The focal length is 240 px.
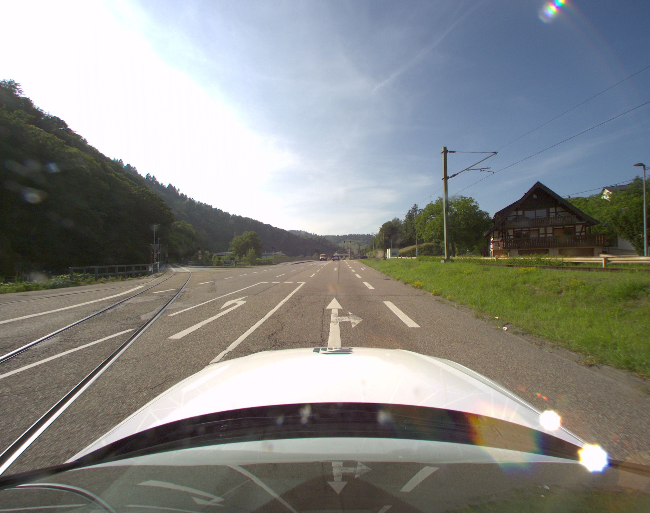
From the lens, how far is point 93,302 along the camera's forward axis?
296 inches

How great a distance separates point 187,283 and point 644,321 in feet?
50.4

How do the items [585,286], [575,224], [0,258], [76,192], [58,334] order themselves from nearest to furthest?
[58,334]
[585,286]
[575,224]
[0,258]
[76,192]

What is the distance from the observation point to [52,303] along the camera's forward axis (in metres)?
7.36

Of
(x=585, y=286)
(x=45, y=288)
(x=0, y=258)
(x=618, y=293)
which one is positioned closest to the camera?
(x=618, y=293)

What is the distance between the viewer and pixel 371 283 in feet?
41.6

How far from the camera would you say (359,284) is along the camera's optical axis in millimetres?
11988

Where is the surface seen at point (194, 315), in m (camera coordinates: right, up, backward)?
(-3.20, -1.43, -5.79)

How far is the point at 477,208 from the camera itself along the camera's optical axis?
139ft

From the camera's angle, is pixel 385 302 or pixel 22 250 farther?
pixel 22 250

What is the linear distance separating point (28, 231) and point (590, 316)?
9841 cm

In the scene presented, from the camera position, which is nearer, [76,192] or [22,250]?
[22,250]

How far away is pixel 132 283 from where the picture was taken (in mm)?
13262

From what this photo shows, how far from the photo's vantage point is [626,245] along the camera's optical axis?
88.9 feet

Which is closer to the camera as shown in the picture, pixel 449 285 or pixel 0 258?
pixel 449 285

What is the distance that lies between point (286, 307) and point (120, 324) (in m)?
3.56

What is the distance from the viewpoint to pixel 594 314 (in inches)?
184

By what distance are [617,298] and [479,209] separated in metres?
45.8

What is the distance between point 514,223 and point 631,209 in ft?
32.1

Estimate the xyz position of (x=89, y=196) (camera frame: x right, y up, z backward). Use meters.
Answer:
(-65.71, 15.82, -66.44)

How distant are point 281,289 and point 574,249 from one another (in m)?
33.2

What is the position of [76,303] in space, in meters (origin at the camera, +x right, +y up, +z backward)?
(-7.54, -1.43, -7.24)

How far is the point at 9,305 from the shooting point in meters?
7.09
